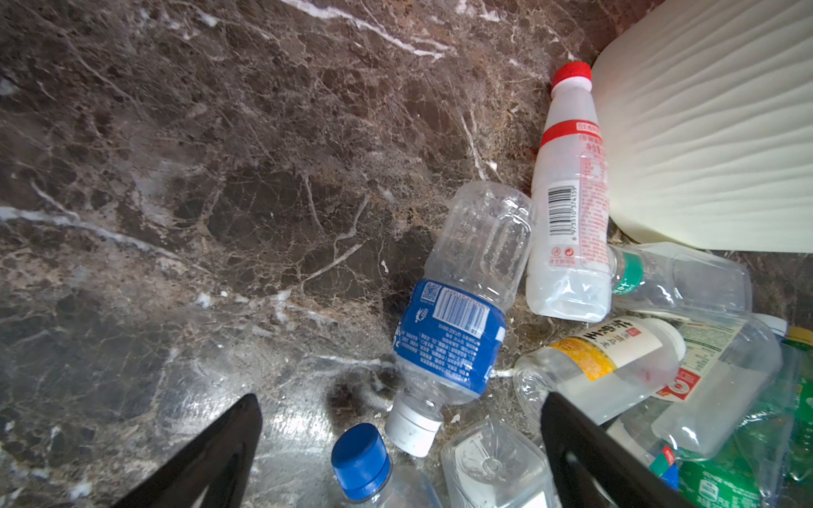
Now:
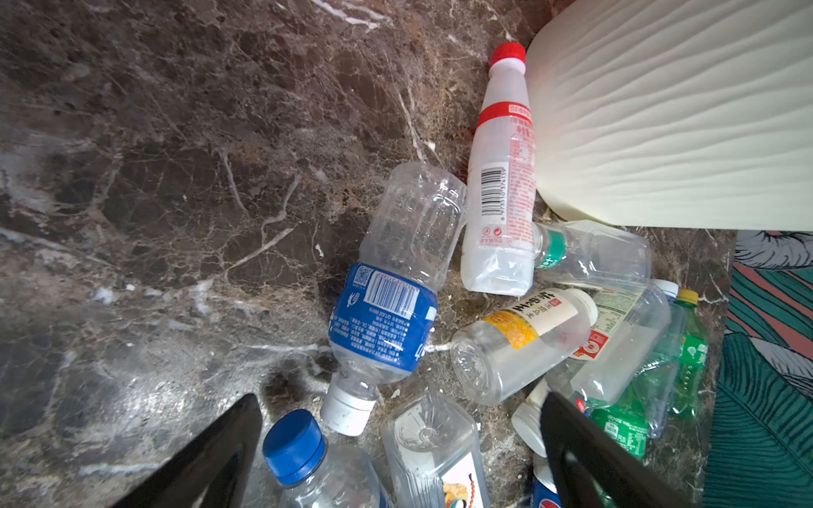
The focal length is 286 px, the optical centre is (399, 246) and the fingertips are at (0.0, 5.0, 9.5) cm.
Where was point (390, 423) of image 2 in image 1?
[450, 449]
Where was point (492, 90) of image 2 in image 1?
[557, 109]
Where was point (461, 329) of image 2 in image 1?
[525, 355]
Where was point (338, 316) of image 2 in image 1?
[405, 331]
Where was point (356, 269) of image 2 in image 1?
[423, 285]
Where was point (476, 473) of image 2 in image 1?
out of view
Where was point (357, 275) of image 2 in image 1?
[425, 291]
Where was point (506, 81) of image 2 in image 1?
[572, 100]
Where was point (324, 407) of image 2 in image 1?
[390, 423]
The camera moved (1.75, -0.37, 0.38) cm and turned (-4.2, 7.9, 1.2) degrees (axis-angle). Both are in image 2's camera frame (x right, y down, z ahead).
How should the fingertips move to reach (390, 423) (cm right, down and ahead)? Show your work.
In image 1: (450, 449)
Lens distortion: small
Without the rotation = (450, 449) rotated by (4.2, -7.9, -1.2) degrees = (412, 416)
Shift in x = 412 − 390 = 22 px
Pixels from centre = 412 − 399 = 13 px
Depth = (focal length × move right − pixels from centre × move ahead) / shift = (286 × 1.75 − 13 × 0.38) / 22 = (500.5 − 4.94) / 22 = 495.56 / 22 = 22.5 cm
Right of the camera ≈ -0.7 cm
Down from the camera ≈ 13.0 cm
From the fingertips = (right, down, depth) − fingertips = (-0.7, 13.0, 22.5) − (0.0, 5.0, 9.5) = (-0.7, 8.0, 13.0) cm
If I closed now, would that point be between the fingertips? no
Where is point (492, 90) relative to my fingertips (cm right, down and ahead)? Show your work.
In image 1: (557, 109)
Lens distortion: small
Without the rotation = (557, 109) rotated by (4.2, -7.9, -1.2) degrees = (511, 89)
Shift in x = 511 − 492 = 19 px
Pixels from centre = 511 − 399 = 112 px
Depth = (focal length × move right − pixels from centre × move ahead) / shift = (286 × 1.75 − 112 × 0.38) / 19 = (500.5 − 42.56) / 19 = 457.94 / 19 = 24.1 cm
Right of the camera ≈ 7.9 cm
Down from the camera ≈ -12.3 cm
From the fingertips = (right, down, depth) − fingertips = (7.9, -12.3, 24.1) − (0.0, 5.0, 9.5) = (7.9, -17.3, 14.6) cm
If I closed now, would that point be between the fingertips? no
